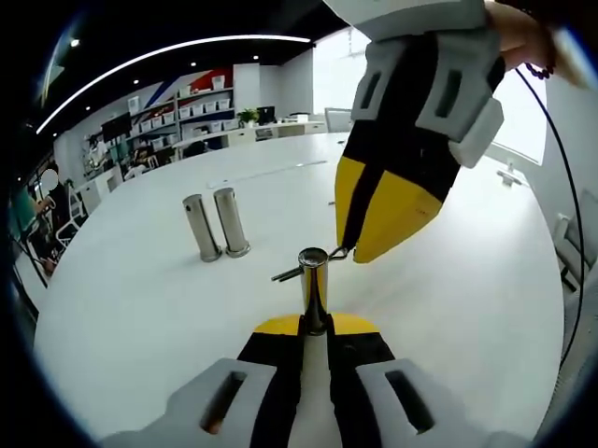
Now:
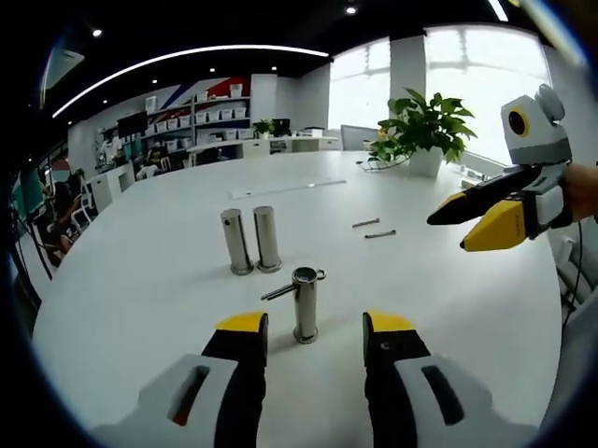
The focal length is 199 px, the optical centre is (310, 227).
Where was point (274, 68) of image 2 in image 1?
[255, 57]
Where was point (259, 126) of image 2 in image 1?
[243, 116]
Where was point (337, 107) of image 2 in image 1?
[322, 92]
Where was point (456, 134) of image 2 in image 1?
hidden
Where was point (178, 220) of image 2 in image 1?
[158, 215]
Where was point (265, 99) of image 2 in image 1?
[249, 88]
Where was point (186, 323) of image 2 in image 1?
[158, 313]
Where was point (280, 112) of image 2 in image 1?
[265, 100]
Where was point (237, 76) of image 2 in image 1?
[219, 68]
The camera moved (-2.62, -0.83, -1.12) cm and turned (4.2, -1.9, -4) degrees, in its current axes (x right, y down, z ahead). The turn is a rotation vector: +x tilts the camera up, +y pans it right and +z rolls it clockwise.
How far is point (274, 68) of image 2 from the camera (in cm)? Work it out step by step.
Same point in image 1: (255, 57)
Lens distortion: too large to triangulate
Depth by eye: about 431.1 cm
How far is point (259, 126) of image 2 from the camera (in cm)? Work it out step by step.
Same point in image 1: (243, 116)
Lens distortion: too large to triangulate
Depth by eye: about 307.6 cm
